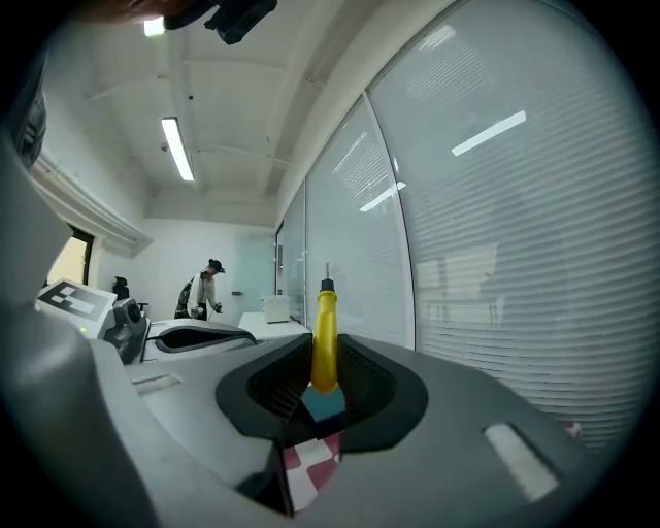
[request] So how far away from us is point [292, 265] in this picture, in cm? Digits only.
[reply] 185
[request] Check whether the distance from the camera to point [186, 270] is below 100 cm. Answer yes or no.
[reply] no
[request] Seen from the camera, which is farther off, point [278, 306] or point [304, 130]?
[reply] point [304, 130]
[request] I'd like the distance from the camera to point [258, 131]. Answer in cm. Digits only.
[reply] 181
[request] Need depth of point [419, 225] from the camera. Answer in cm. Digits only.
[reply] 48
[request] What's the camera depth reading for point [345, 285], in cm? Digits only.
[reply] 85
